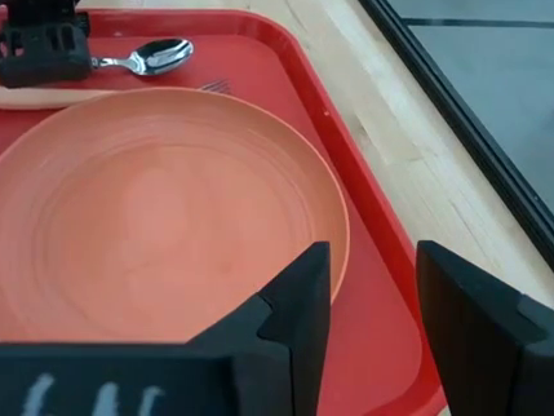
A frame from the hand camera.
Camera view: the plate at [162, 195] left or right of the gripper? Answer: I'm going with left.
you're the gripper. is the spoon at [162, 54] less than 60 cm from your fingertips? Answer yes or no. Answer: yes
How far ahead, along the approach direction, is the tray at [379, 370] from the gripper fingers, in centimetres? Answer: 13.2 cm.
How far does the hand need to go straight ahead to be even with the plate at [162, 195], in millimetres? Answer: Still 201 mm.
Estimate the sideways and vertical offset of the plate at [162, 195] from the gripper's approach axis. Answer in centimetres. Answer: Go 14.2 cm to the left and 6.5 cm down.
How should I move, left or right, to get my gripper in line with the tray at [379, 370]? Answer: I'm going with right.
